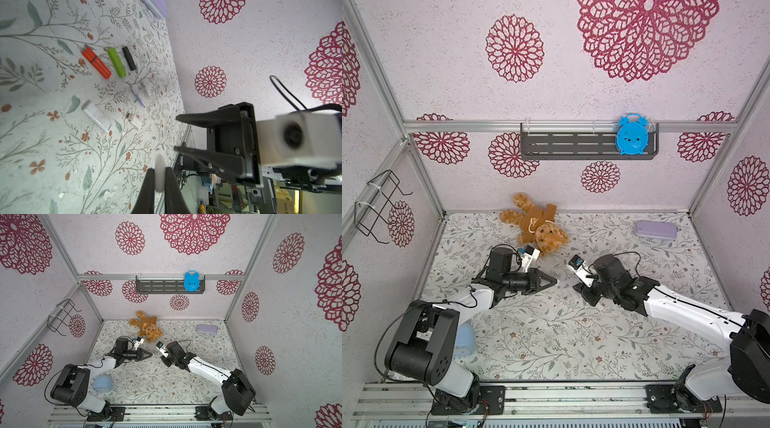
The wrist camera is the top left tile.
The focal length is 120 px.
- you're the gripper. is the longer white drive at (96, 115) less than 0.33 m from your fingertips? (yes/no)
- Yes
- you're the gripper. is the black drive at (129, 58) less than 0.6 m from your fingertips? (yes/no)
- Yes
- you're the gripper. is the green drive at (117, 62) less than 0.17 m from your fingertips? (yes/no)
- No
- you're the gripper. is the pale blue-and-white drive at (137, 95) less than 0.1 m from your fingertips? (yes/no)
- No
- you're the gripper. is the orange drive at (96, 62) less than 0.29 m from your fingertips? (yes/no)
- Yes
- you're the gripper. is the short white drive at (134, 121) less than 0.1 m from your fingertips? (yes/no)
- No
